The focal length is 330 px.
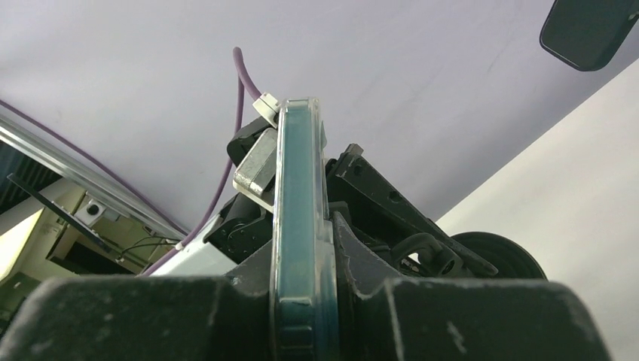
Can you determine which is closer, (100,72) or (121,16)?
(121,16)

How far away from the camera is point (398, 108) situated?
623 mm

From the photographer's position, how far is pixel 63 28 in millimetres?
581

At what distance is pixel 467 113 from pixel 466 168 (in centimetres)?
11.8

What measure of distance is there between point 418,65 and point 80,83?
25.42 inches

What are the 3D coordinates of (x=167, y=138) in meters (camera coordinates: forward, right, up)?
(0.674, -0.312, 0.089)

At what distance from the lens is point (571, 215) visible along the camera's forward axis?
0.451m

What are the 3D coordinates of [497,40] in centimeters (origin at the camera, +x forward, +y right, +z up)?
(56.0, 31.2, 24.6)

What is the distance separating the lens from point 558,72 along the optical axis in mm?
582

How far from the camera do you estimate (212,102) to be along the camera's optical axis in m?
0.633

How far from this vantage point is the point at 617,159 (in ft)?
1.467

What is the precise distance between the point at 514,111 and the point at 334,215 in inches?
24.55

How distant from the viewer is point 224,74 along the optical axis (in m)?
0.606

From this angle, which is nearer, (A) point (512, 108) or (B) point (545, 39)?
(B) point (545, 39)

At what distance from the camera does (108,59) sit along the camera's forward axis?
60.3cm

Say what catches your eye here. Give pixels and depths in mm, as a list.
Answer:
- phone [300, 173]: 76 mm

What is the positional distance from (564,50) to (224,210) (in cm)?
36.2
